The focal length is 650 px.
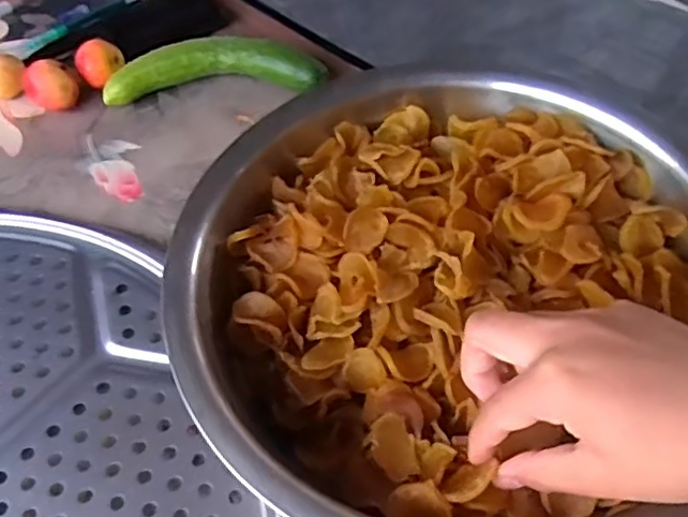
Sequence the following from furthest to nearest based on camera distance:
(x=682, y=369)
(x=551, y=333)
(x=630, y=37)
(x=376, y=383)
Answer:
(x=630, y=37)
(x=376, y=383)
(x=551, y=333)
(x=682, y=369)

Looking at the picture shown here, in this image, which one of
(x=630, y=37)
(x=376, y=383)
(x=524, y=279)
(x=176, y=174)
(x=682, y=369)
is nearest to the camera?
(x=682, y=369)

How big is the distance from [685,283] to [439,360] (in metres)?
0.135

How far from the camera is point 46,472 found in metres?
0.371

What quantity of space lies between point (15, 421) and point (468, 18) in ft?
5.944

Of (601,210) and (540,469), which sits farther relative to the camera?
(601,210)

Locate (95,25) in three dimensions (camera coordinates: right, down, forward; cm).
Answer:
(-23.3, -21.9, 61.4)

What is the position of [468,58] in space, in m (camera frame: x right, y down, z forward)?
(0.378, -0.605, 1.977)

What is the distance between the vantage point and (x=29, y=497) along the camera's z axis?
0.362m

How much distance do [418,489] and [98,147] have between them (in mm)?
387

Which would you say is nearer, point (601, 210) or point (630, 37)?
point (601, 210)

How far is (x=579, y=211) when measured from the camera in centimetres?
37.1

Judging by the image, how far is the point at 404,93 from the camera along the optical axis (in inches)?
17.35

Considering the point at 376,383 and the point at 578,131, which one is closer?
the point at 376,383

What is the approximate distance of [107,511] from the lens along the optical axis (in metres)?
0.357

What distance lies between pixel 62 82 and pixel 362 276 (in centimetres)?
33.7

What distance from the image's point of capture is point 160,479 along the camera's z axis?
36.6cm

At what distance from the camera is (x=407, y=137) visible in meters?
0.428

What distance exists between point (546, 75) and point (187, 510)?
1.939m

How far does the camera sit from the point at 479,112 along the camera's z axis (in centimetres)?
43.8

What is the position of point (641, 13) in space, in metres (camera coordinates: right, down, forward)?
(0.853, -0.702, 1.872)

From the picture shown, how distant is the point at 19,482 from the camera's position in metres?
0.367

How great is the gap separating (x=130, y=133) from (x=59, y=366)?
216mm
